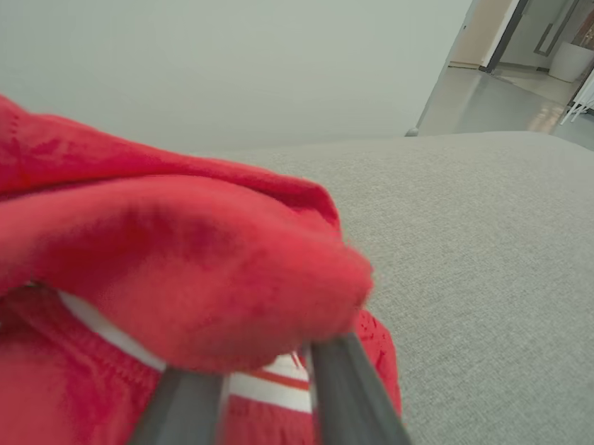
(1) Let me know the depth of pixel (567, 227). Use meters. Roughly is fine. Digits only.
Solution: 0.41
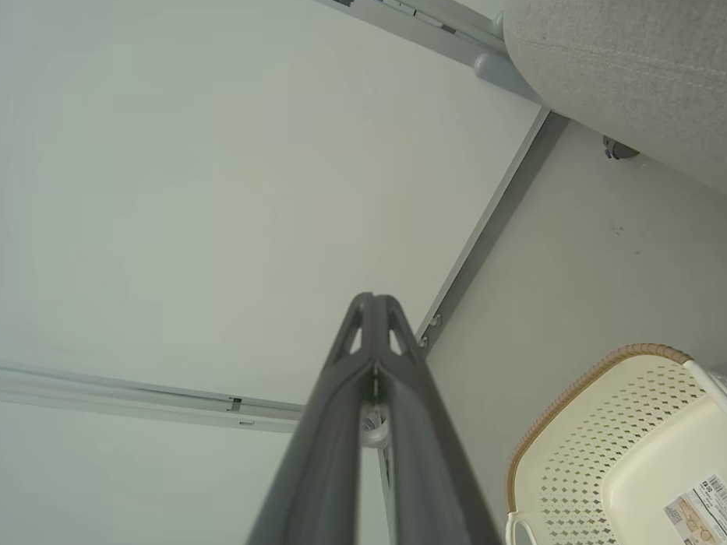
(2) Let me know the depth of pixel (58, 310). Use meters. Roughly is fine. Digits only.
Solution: 0.85
